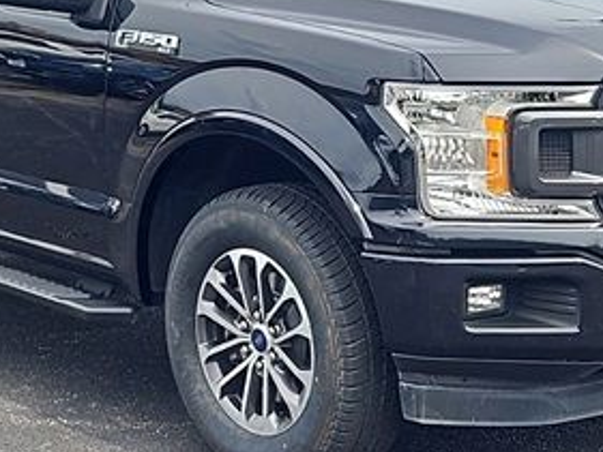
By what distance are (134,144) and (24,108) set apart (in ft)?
1.78

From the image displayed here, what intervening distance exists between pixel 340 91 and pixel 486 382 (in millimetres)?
822

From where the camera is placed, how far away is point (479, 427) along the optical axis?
4.94 metres

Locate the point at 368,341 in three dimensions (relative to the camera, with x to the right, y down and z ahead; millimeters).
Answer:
(169, 295, 4512)

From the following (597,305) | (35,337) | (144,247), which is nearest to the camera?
(597,305)

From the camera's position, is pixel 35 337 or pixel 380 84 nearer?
pixel 380 84

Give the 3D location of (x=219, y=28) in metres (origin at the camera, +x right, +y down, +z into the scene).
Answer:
(-0.22, -0.54, 4.80)

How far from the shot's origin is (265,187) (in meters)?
4.76

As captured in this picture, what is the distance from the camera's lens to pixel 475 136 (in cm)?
429

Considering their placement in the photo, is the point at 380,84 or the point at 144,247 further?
the point at 144,247

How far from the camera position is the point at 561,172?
4.27 m

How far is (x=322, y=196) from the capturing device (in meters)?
4.58

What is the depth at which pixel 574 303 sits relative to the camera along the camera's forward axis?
4.30m

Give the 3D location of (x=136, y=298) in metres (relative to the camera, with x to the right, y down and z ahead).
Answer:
(-0.50, 0.22, 5.28)

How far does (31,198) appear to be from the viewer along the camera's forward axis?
545 centimetres

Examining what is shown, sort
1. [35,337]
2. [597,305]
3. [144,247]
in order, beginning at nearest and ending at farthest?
[597,305]
[144,247]
[35,337]

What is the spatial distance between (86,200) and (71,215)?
0.31 ft

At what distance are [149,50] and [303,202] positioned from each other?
702mm

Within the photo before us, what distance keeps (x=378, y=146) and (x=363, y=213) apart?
0.17 metres

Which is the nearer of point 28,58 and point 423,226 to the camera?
point 423,226

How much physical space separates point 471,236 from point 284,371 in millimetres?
763

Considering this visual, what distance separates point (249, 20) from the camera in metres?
4.75

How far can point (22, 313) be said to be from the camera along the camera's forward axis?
6649 mm
